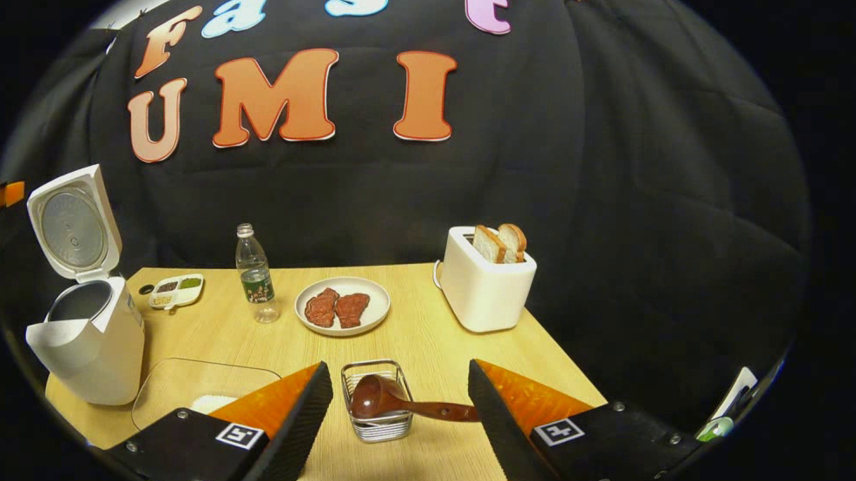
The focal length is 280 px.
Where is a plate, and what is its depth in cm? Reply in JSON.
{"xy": [345, 286], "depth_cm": 63.4}
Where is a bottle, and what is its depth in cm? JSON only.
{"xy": [253, 268], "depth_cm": 45.6}
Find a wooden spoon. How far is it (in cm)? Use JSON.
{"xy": [377, 396], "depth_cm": 24.9}
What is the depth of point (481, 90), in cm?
66.6
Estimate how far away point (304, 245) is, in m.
0.788
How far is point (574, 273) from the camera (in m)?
0.819
